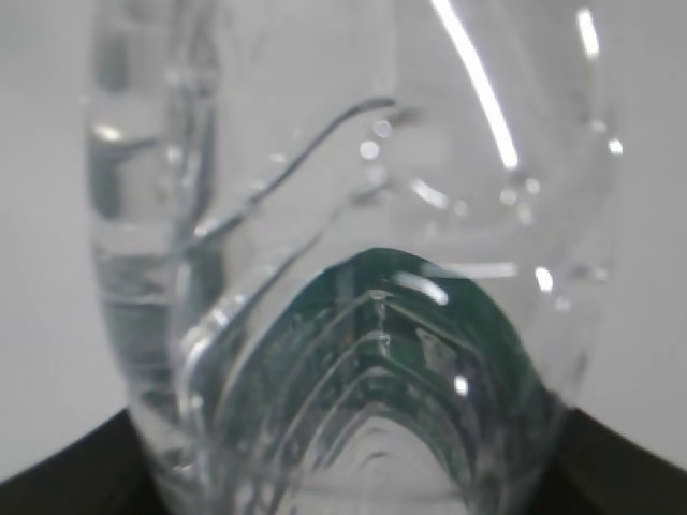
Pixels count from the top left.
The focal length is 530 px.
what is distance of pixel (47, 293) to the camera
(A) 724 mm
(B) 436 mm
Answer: B
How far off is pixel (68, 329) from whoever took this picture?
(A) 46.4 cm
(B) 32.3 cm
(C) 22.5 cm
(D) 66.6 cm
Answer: A
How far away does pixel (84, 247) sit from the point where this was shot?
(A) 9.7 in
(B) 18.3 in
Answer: B
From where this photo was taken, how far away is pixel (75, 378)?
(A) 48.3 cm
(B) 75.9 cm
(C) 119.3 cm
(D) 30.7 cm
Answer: A
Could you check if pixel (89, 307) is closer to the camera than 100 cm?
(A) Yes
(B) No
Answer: A
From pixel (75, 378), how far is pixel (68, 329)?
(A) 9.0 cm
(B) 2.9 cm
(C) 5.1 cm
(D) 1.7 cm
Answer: C
